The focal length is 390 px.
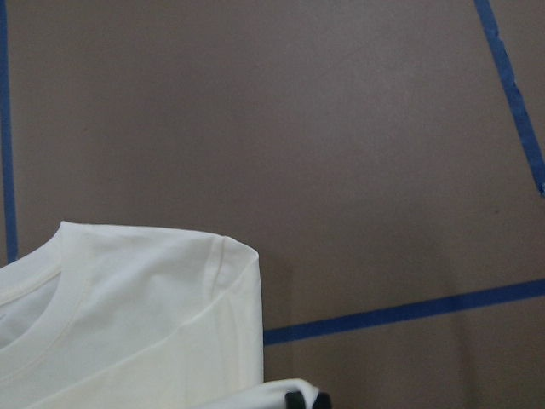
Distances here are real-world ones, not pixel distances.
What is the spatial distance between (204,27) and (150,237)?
0.583ft

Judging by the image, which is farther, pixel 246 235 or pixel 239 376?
pixel 246 235

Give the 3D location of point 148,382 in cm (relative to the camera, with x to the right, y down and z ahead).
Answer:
(-8.7, 12.5, 27.5)

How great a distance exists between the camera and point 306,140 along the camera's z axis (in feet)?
0.965

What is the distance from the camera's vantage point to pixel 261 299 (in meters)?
0.277

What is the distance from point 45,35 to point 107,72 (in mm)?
78

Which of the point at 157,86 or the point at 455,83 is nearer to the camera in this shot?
the point at 455,83

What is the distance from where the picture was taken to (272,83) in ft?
1.008

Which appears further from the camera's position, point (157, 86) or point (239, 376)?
point (157, 86)

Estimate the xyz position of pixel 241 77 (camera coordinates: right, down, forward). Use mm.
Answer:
(-26, -100, 313)

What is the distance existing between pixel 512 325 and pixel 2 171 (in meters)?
0.405

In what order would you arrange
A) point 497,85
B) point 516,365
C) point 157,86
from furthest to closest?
point 157,86 → point 497,85 → point 516,365

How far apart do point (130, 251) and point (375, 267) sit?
0.180 m

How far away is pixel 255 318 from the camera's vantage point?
0.270 meters

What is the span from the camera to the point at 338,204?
281mm

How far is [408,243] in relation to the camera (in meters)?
0.269

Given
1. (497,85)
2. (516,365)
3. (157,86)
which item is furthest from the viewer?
(157,86)

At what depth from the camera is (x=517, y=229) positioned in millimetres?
259

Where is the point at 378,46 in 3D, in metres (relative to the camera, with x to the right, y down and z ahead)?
(0.079, -0.119, 0.298)

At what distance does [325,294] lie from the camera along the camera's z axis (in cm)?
27.1

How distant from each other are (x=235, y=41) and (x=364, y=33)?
10.2cm

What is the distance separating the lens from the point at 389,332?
0.260m
